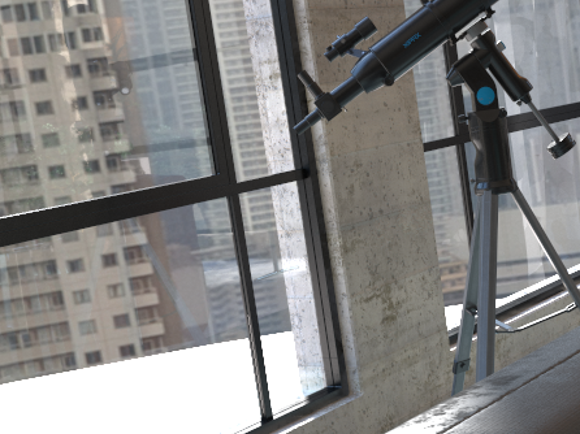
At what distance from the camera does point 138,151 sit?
9.08 feet

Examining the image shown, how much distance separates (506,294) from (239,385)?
134 cm

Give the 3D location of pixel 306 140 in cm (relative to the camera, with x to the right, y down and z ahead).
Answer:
(5, -21, 318)

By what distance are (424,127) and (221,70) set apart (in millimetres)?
900

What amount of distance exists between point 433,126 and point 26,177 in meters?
1.55

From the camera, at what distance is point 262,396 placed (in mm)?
3037

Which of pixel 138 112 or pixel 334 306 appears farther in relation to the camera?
pixel 334 306

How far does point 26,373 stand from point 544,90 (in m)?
2.43

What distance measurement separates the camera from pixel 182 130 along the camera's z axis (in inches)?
113

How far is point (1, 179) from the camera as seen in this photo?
2491 mm

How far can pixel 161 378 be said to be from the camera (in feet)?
9.16

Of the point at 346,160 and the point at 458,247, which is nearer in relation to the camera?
the point at 346,160

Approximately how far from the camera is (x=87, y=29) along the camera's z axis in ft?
8.77

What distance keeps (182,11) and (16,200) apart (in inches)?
26.8

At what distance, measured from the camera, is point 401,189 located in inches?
135

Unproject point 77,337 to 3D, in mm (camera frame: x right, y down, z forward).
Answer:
(-464, 265, 2616)

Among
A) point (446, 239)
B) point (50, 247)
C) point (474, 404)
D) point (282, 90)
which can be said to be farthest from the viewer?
point (446, 239)

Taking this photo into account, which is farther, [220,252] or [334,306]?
[334,306]

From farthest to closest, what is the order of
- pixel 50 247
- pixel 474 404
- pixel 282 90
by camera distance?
pixel 282 90, pixel 50 247, pixel 474 404

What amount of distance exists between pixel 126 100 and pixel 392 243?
3.23 ft

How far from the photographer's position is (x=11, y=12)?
8.29 ft

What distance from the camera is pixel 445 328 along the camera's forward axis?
357cm

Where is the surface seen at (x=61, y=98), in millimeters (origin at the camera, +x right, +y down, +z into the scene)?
(-495, -261, 2613)
